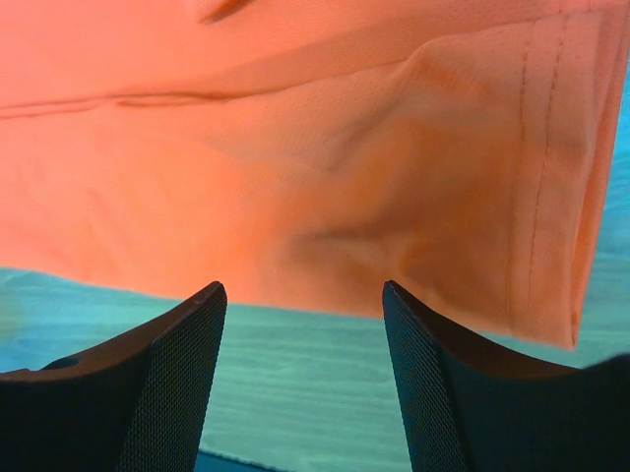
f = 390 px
**Question:** Determine the axial distance between the fingertips and the orange cloth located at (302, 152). I need it in centimetres. Reply in plain English.
**Answer:** Counting only the direction the gripper points, the orange cloth is ahead of the jaw tips by 4.3 cm.

